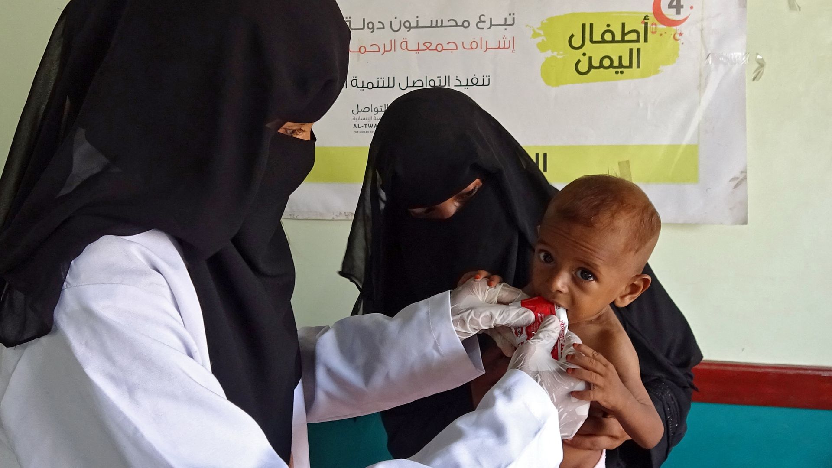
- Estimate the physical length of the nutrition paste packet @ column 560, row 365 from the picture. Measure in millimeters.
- That's around 146 millimeters.
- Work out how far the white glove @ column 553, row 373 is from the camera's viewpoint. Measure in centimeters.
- Maybe 84.8 centimeters.
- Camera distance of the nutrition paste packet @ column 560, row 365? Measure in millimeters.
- Roughly 861 millimeters.
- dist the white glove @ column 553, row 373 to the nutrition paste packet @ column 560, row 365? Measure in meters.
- 0.017 meters
